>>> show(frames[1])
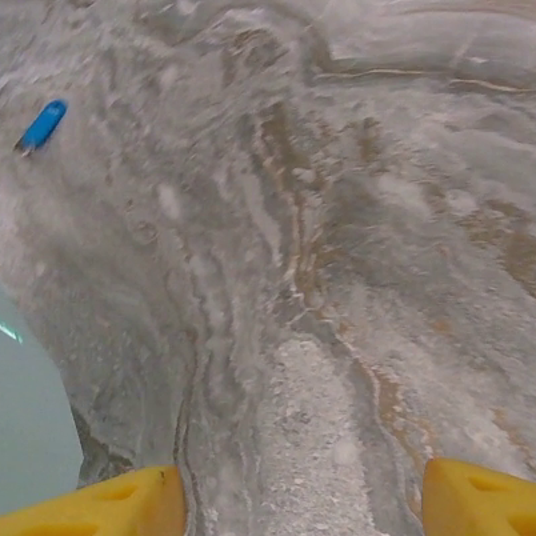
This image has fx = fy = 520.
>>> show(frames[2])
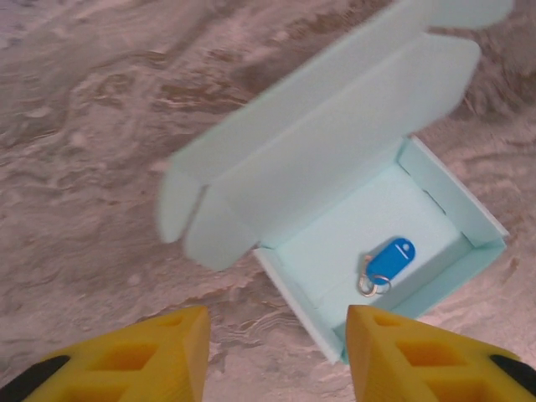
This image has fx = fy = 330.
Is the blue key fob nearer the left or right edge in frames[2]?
right
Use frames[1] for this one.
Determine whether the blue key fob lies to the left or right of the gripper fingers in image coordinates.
left
